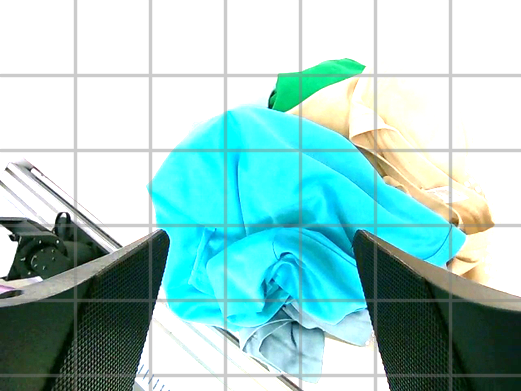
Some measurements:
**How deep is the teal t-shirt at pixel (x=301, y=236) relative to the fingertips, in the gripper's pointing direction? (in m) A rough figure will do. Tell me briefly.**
I'd say 0.06 meters.

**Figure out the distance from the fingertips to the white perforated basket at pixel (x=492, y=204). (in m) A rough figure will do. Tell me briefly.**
Around 0.30 meters, I'd say.

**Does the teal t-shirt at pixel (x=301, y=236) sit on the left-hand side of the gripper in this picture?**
no

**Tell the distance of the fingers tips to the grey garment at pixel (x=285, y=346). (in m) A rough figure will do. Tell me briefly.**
Estimated at 0.21 meters.

